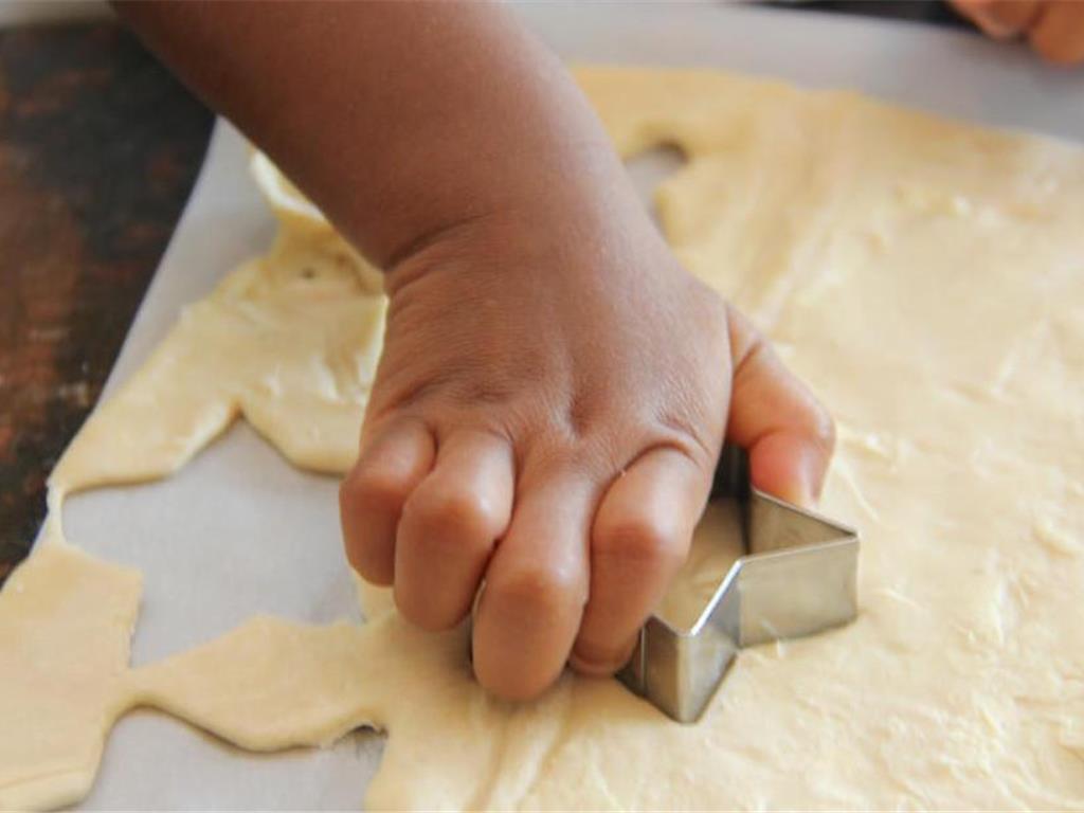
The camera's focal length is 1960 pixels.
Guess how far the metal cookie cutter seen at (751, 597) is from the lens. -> Roughly 13.3 inches.
